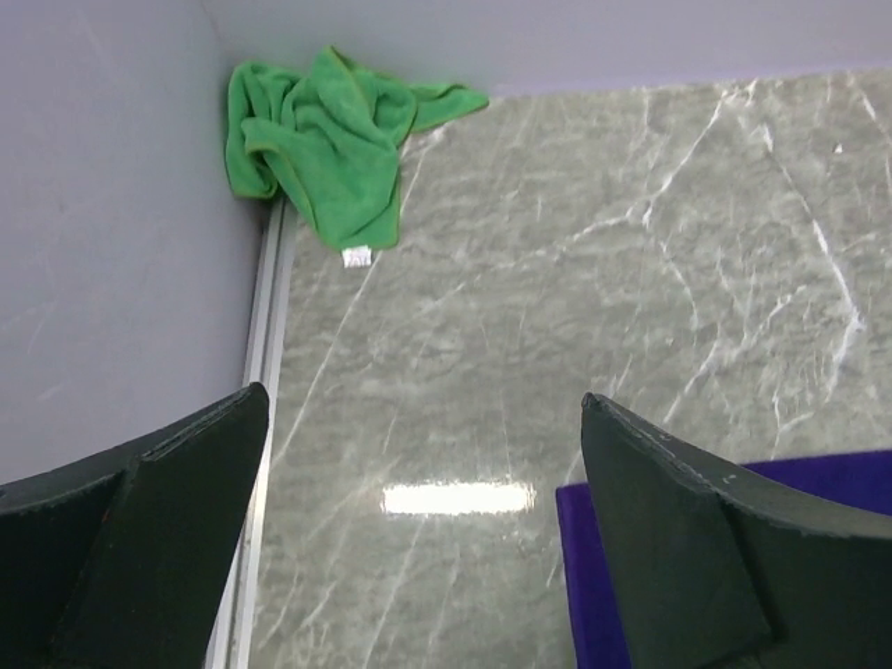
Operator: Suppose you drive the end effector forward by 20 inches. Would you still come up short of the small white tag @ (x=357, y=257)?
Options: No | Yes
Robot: No
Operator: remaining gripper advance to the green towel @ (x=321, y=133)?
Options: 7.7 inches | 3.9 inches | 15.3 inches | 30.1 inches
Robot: 15.3 inches
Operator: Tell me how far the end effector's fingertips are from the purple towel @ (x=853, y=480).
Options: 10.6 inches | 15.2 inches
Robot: 15.2 inches
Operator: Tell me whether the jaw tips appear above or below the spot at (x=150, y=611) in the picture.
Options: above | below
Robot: above
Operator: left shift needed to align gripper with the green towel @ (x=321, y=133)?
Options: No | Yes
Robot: Yes
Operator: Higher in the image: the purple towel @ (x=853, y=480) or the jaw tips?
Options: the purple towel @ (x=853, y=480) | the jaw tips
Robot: the jaw tips
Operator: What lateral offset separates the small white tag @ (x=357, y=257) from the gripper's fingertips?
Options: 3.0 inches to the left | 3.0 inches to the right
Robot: 3.0 inches to the left
